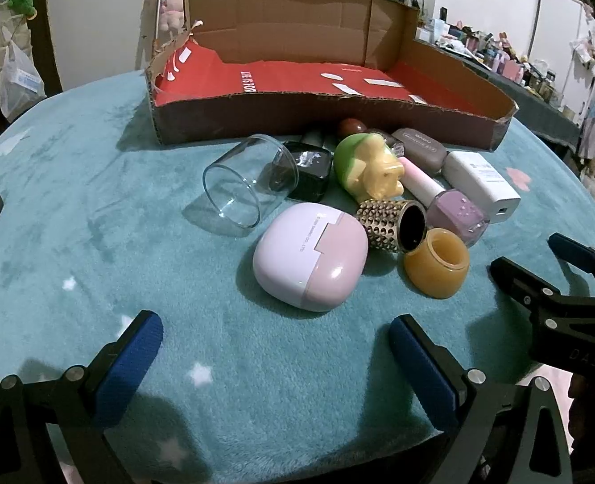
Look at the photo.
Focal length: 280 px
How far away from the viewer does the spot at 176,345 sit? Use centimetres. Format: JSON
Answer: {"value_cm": 10}
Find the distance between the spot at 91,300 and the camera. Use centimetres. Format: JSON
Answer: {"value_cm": 10}
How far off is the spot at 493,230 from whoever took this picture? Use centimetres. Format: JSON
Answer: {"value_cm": 17}
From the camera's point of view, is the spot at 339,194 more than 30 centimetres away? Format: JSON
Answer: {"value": false}
